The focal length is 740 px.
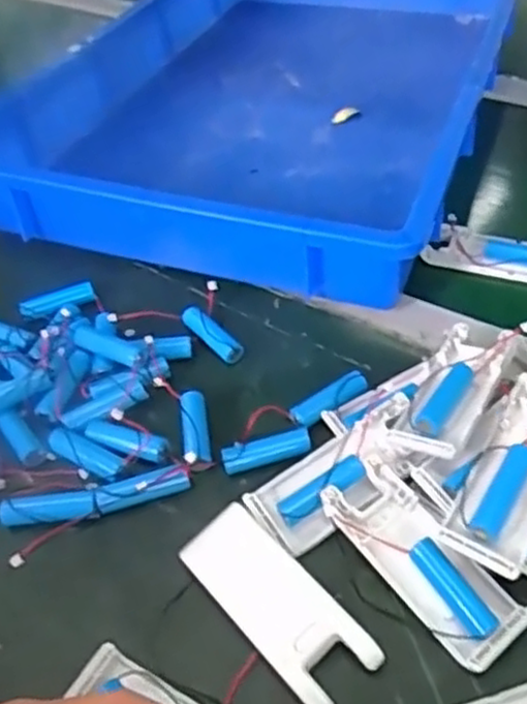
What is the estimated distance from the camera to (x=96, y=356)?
0.476 m

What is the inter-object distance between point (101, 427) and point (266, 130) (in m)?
0.344

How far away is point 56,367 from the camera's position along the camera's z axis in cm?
46.9

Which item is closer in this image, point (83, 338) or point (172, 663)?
point (172, 663)

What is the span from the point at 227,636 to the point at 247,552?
3.8 cm

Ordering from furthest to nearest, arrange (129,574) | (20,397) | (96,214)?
(96,214) → (20,397) → (129,574)

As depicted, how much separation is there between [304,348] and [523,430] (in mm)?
157

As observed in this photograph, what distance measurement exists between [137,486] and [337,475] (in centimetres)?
10.8

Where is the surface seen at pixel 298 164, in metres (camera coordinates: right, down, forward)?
(0.029, -0.158, 0.612)

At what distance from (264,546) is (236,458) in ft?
0.194

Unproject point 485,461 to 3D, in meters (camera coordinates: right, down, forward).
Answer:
(0.110, 0.054, 0.368)

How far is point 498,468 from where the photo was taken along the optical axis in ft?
1.180

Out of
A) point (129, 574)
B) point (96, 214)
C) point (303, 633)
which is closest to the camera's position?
point (303, 633)

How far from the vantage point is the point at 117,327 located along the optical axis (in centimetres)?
49.7

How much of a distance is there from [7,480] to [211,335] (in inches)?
5.75

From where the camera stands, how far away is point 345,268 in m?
0.464

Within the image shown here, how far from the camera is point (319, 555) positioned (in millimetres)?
384

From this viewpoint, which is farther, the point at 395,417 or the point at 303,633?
the point at 395,417

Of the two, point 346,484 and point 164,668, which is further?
point 346,484

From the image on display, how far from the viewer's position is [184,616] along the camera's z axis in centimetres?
36.8

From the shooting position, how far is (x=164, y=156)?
0.637 m

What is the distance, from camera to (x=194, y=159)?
0.639m

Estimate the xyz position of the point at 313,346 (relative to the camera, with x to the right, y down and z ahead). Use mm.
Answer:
(33, -4, 485)
